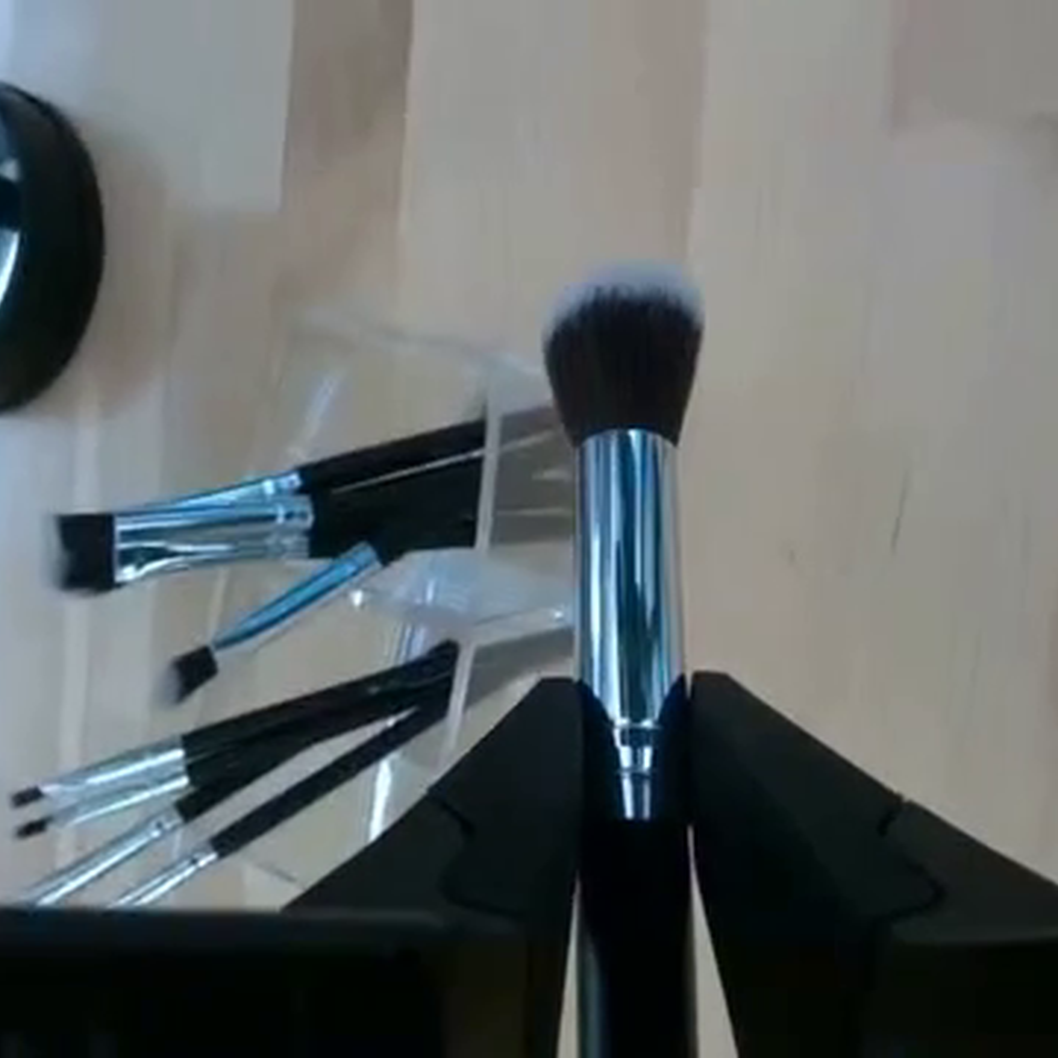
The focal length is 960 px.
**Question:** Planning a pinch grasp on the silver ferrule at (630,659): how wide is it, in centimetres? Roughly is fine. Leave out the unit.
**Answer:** 1

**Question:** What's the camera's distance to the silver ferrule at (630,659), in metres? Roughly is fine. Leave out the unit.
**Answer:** 0.09

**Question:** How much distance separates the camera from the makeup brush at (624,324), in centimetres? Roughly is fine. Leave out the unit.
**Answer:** 10

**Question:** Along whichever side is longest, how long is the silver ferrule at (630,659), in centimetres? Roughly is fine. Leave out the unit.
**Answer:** 4

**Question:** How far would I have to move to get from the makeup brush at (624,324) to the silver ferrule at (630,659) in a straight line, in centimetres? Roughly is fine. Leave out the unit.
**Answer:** 4

